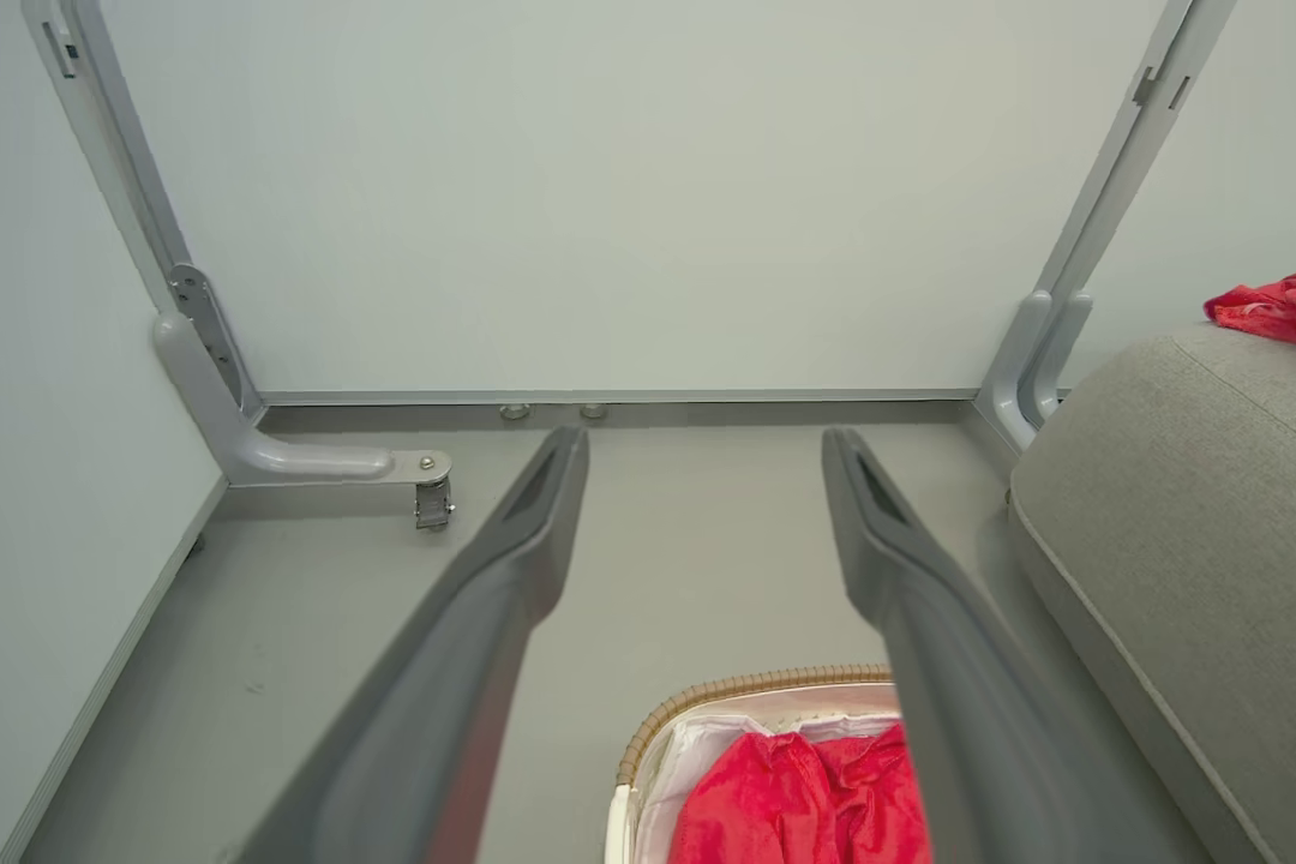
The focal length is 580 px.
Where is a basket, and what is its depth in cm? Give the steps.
Location: (823, 703)
Opposite edges: (609, 816), (860, 664)
Apparent size = √((860 - 609)² + (816 - 664)²) = 293 px
True size ≈ 20.3 cm
Depth = focal length × true size / apparent size = 580 × 20.3 / 293 = 40.2 cm
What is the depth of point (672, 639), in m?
0.606
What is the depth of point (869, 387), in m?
0.833
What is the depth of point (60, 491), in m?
0.383
